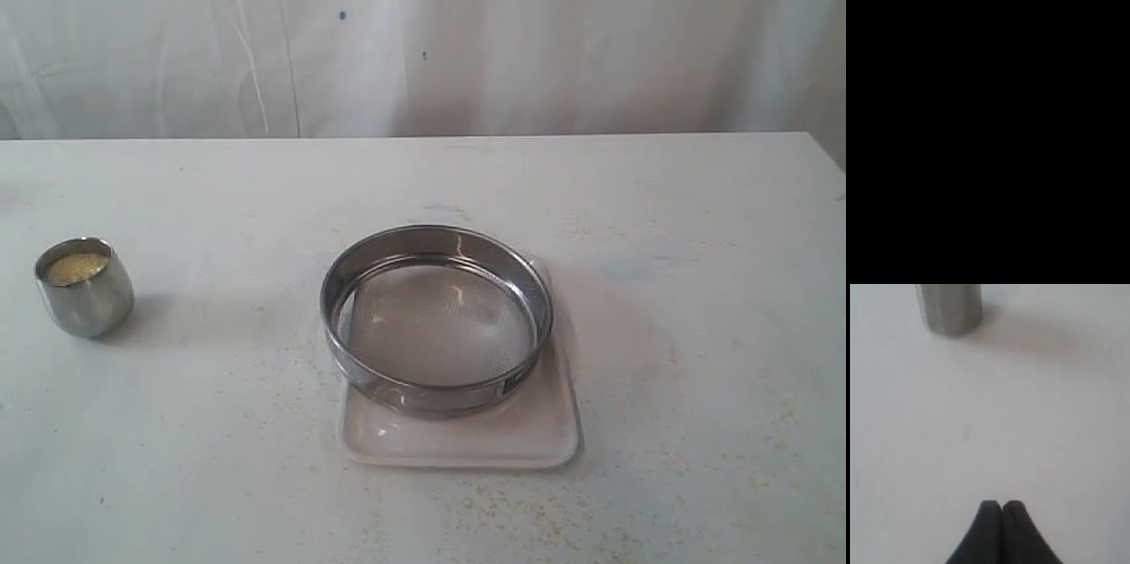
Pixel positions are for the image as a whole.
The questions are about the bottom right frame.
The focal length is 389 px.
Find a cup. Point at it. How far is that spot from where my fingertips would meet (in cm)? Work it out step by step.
Where the fingertips would meet: at (1001, 529), depth ≈ 12.0 cm
Cup: at (948, 293), depth ≈ 39.4 cm
Forward = object depth − fingertip depth = 39.4 − 12.0 = 27.4 cm
Right of the fingertips ≈ -5.0 cm
Down from the fingertips ≈ -16.5 cm
Distance = √(forward² + right² + down²) = √(27.4² + (-5.0)² + (-16.5)²) = 32.4 cm
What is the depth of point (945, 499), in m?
0.319
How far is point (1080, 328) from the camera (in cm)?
46.0
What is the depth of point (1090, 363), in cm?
42.3
